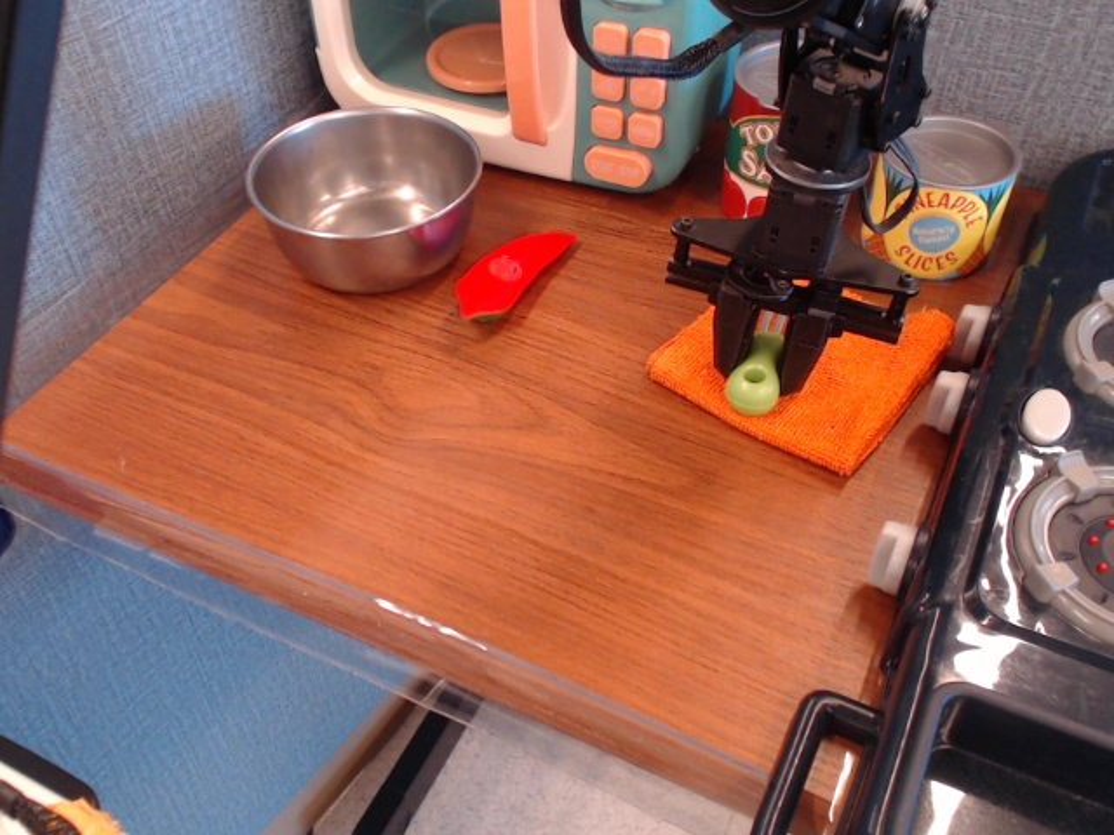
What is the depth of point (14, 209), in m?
0.149
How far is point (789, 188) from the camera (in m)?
0.408
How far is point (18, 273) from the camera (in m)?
0.154
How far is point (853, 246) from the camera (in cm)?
44.3
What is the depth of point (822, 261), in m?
0.423
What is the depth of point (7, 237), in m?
0.150
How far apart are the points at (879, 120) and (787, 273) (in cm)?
7.4
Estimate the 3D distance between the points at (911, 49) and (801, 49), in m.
0.046
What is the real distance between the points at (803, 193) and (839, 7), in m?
0.083
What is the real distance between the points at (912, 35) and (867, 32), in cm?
2.4
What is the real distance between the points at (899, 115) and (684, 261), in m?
0.109
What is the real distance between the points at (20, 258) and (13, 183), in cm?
1.1
